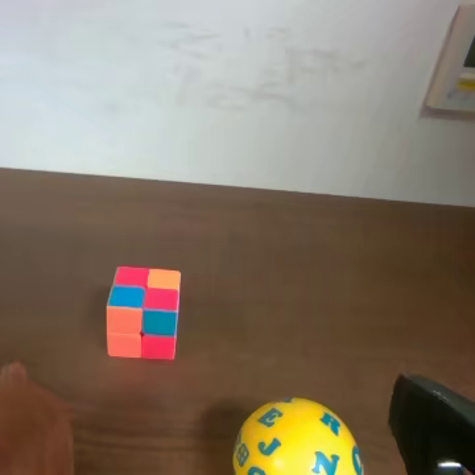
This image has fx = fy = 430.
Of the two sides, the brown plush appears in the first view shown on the left.
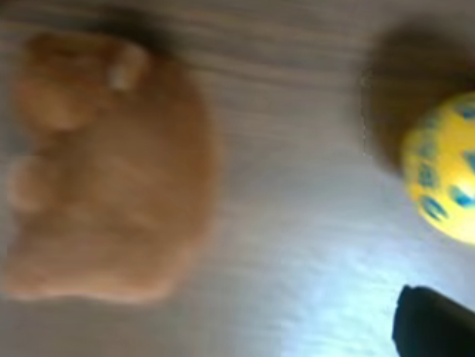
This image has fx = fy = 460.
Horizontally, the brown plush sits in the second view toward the left.
